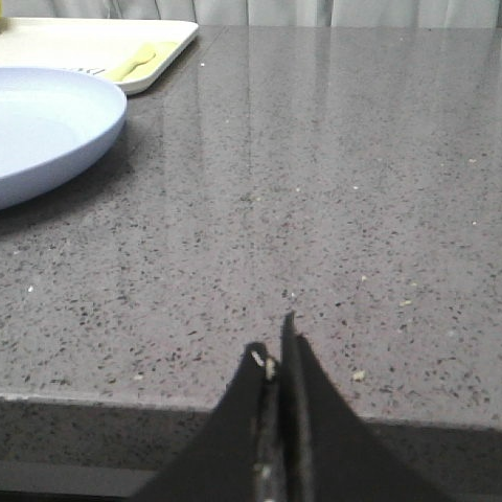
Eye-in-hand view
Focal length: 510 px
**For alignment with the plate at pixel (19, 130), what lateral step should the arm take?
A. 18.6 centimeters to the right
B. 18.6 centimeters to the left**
B

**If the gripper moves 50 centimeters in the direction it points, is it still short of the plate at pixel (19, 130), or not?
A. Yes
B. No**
B

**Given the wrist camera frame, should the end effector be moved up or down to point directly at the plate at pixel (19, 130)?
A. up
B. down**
A

